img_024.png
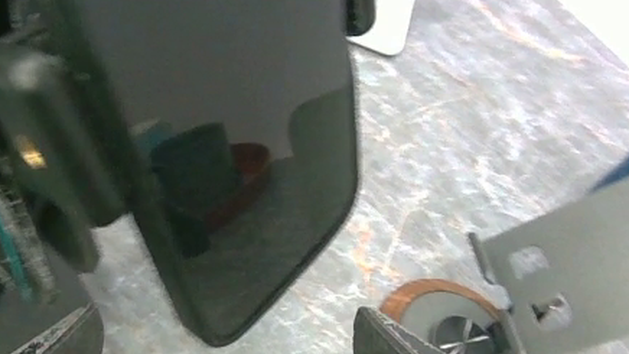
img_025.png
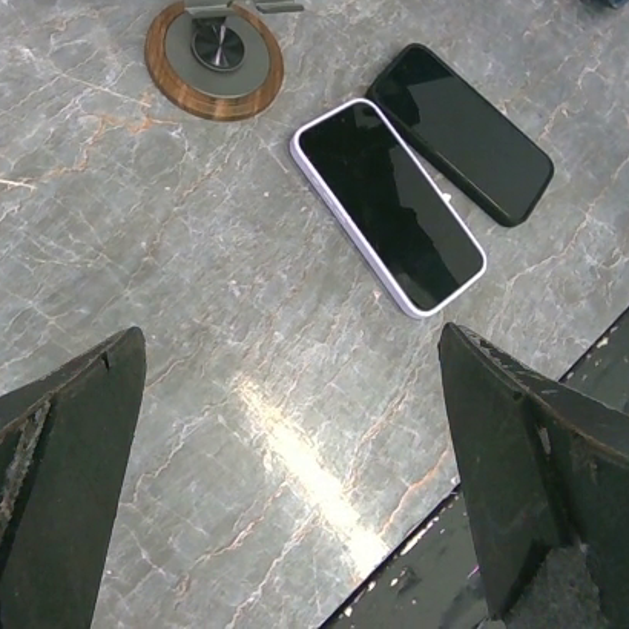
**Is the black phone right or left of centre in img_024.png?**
left

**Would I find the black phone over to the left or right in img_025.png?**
right

